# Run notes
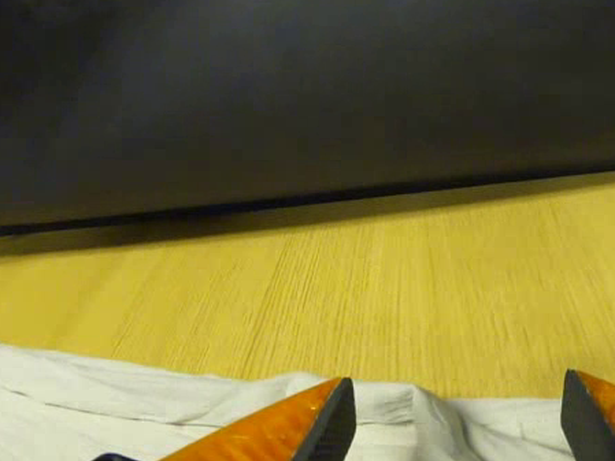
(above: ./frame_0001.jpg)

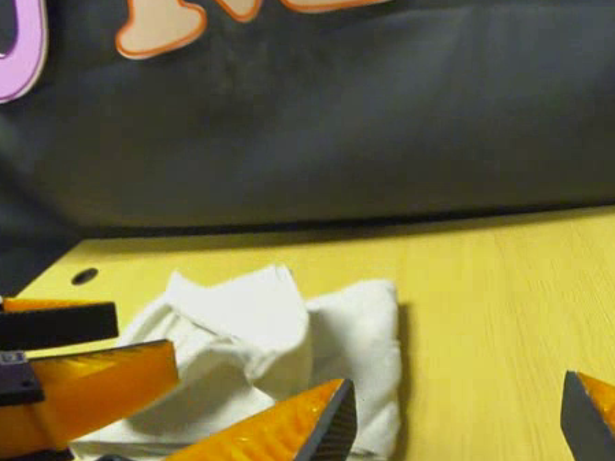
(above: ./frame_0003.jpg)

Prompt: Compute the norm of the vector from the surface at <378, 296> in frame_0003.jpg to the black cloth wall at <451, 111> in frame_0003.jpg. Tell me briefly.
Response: approx 26 cm

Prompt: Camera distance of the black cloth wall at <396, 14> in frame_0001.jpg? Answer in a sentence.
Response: The depth is 26 cm.

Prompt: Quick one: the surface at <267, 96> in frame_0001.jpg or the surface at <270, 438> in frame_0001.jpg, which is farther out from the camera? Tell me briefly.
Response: The surface at <267, 96> in frame_0001.jpg.

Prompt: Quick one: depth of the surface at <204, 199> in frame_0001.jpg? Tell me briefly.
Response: Approximately 42 cm.

